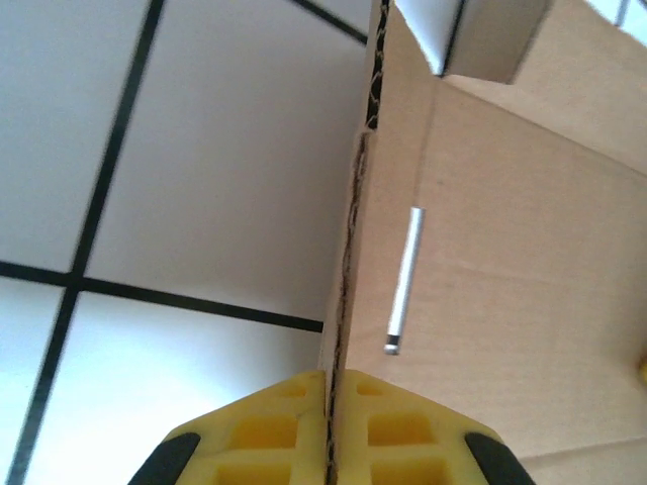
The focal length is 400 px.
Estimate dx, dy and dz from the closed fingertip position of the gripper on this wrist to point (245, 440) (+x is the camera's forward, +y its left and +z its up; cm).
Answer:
(-2.2, 1.5, -0.1)

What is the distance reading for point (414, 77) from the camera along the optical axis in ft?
0.47

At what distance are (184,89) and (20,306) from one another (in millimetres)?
72

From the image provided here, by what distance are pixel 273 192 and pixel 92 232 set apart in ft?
0.17

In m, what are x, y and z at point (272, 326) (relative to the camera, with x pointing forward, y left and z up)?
(0.133, 0.016, -0.027)

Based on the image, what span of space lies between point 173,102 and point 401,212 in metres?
0.09

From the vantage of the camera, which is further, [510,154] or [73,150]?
[510,154]

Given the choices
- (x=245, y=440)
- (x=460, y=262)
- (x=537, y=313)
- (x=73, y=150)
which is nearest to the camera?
(x=245, y=440)

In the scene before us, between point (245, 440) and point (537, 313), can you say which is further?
point (537, 313)

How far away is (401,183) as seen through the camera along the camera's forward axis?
14.7cm

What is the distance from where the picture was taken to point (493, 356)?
0.18 m

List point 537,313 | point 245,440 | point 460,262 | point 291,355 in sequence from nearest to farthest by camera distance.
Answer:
point 245,440, point 291,355, point 460,262, point 537,313

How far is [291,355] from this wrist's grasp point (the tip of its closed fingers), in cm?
4.5

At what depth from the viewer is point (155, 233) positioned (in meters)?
0.11

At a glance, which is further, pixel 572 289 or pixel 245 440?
pixel 572 289

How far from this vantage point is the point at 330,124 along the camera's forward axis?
13.5cm

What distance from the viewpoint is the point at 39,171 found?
0.10 meters

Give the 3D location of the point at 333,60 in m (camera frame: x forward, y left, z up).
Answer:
(0.133, -0.004, 0.062)

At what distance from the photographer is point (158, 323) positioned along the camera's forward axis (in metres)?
0.12

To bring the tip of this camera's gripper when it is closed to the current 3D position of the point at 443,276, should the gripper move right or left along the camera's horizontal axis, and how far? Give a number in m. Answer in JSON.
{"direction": "right", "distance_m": 0.049}

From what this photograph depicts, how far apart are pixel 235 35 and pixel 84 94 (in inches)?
1.78

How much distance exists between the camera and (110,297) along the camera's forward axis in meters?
0.11

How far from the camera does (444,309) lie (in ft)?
0.55

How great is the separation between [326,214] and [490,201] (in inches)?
3.12

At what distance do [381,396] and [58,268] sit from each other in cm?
8.8

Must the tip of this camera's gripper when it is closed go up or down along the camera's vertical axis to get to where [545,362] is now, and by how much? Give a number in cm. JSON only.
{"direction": "down", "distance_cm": 2.6}

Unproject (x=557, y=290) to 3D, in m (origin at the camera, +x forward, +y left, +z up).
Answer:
(0.202, -0.120, -0.023)
